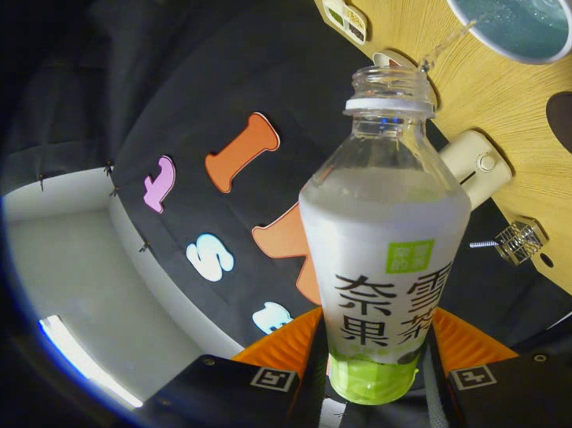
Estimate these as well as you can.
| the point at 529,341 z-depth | 0.504 m. |
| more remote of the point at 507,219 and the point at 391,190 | The point at 507,219. |
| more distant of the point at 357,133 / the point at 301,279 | The point at 301,279. |
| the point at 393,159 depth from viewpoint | 0.071 m. |
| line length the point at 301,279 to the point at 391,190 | 0.830 m. |
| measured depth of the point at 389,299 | 0.075 m. |
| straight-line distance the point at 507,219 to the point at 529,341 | 0.612 m. |
